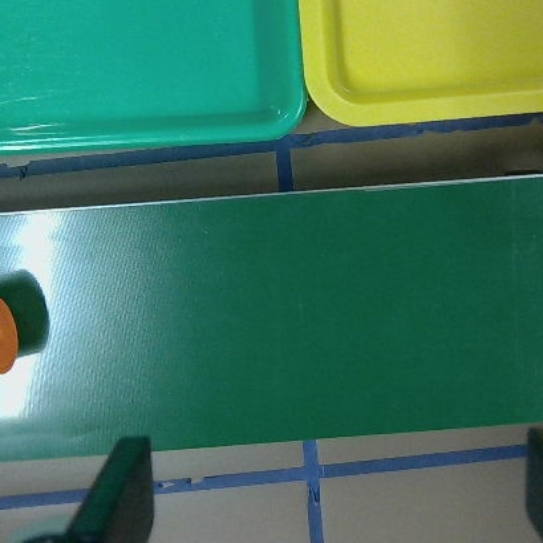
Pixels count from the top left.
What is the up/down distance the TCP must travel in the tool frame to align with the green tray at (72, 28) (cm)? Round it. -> up by 17cm
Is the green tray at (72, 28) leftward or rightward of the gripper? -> left
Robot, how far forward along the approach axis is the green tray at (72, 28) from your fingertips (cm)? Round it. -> around 27cm
